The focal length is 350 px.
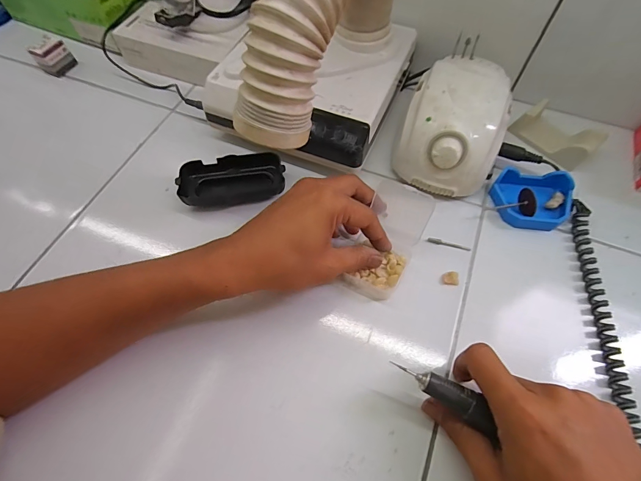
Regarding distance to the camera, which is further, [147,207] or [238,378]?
[147,207]

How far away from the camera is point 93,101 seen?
76.7cm

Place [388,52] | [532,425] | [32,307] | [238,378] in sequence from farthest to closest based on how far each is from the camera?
[388,52]
[238,378]
[32,307]
[532,425]

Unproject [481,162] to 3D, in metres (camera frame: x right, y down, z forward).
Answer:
(0.163, -0.079, 0.352)

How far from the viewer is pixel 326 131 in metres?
0.360

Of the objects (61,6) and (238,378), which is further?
(61,6)

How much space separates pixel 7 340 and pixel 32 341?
1.5cm

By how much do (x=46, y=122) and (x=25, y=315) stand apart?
64.7cm

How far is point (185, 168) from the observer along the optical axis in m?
0.380

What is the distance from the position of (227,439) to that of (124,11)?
0.546 m

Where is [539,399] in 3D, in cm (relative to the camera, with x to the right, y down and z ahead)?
(13.7, 9.9, 21.6)

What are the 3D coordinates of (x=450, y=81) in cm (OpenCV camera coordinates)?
(13.6, -16.5, 36.3)

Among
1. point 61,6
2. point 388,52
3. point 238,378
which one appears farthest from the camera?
point 61,6

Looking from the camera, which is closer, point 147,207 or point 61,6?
point 147,207

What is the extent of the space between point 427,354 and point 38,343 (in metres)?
0.294

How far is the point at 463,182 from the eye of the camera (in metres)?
0.363

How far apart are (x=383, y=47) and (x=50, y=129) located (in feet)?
2.287

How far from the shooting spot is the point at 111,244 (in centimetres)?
35.9

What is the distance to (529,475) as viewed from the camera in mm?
202

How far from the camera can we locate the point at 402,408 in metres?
0.284

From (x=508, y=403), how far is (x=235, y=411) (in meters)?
0.210

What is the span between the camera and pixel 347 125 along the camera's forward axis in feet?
1.165

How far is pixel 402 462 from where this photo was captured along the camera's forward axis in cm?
26.8
